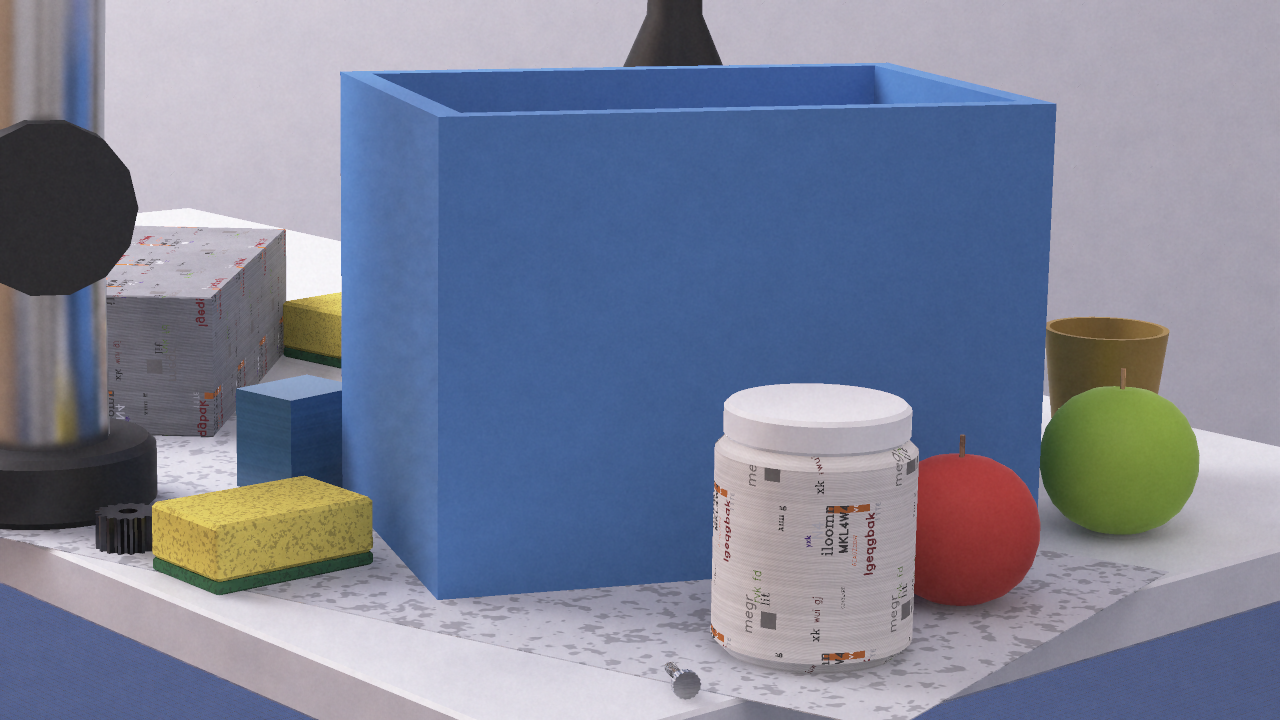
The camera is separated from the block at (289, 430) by 1.4 m.
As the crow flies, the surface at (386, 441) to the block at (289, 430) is 0.1 m.
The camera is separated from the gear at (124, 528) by 1.3 m.
